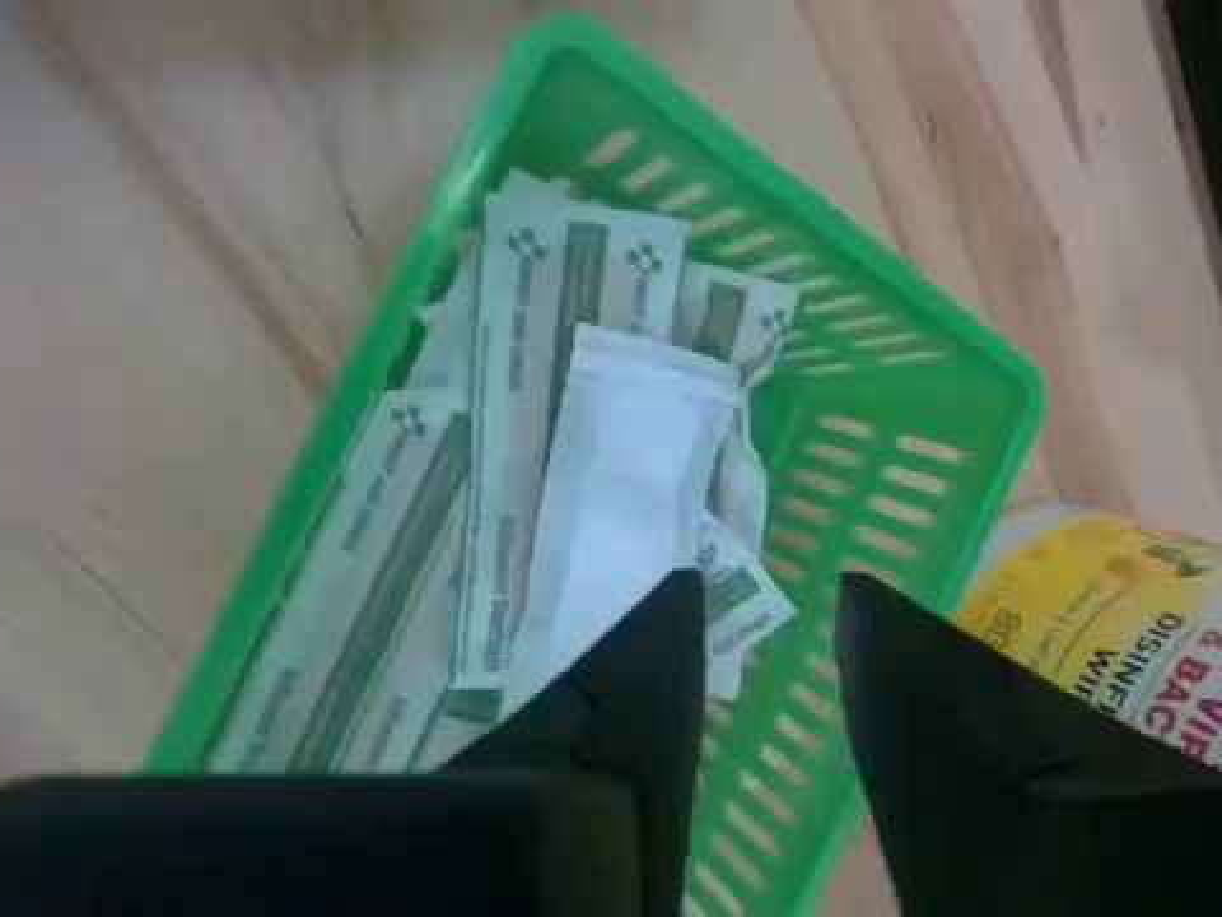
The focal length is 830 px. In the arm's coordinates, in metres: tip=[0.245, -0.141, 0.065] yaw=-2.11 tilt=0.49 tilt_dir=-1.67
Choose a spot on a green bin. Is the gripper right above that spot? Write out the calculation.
Green bin: pixel (999, 383)
Spot straight below the gripper: (648, 531)
Error right in the picture ≈ 0.061 m
Error up in the picture ≈ 0.026 m
Picture right, in the arm's axes = (cos(yaw), sin(yaw)) = (cos(-2.11), sin(-2.11)) = (-0.513, -0.858)
Picture up, in the arm's axes = (-sin(yaw), cos(yaw)) = (0.858, -0.513)
Move = error right * picture right + error up * picture up = 0.061 * (-0.513, -0.858) + 0.026 * (0.858, -0.513) = (-0.009, -0.066) m
Goal = tip + move = (0.245, -0.141) + (-0.009, -0.066) = (0.236, -0.207) m
Length of the move = sqrt((-0.009)^2 + (-0.066)^2) = 0.067 m
Lined up (within 0.02 m)? 0.067 >= 0.02, so no
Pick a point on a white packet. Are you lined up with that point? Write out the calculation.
White packet: pixel (632, 482)
Spot straight below the gripper: (648, 531)
Error right in the picture ≈ -0.003 m
Error up in the picture ≈ 0.009 m
Picture right, in the arm's axes = (cos(yaw), sin(yaw)) = (cos(-2.11), sin(-2.11)) = (-0.513, -0.858)
Picture up, in the arm's axes = (-sin(yaw), cos(yaw)) = (0.858, -0.513)
Move = error right * picture right + error up * picture up = -0.003 * (-0.513, -0.858) + 0.009 * (0.858, -0.513) = (0.009, -0.002) m
Goal = tip + move = (0.245, -0.141) + (0.009, -0.002) = (0.254, -0.143) m
Length of the move = sqrt(0.009^2 + (-0.002)^2) = 0.009 m
Lined up (within 0.02 m)? 0.009 < 0.02, so yes
